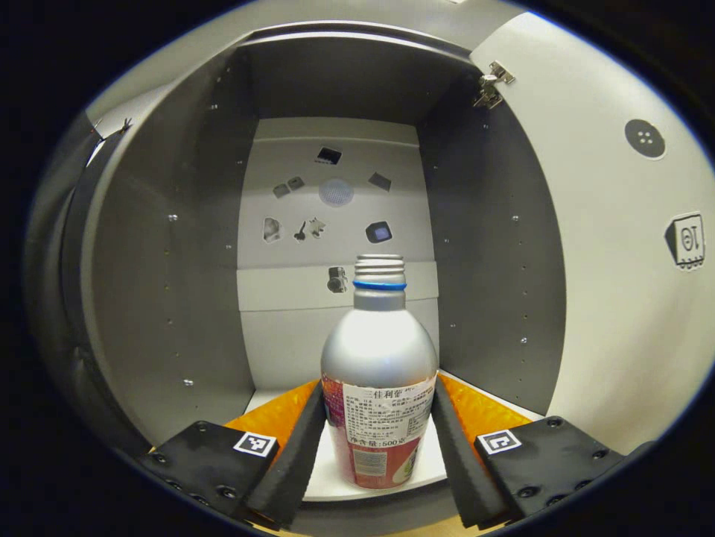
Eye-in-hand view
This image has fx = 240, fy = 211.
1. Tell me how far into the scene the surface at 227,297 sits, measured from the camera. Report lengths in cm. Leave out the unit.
29.6
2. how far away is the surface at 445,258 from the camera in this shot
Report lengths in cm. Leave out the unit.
38.9
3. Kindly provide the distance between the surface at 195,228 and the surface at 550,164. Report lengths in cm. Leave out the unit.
39.2
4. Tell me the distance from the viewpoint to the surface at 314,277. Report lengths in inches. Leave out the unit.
14.3
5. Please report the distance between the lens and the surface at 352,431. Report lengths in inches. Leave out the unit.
3.8
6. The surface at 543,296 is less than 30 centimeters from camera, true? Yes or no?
yes
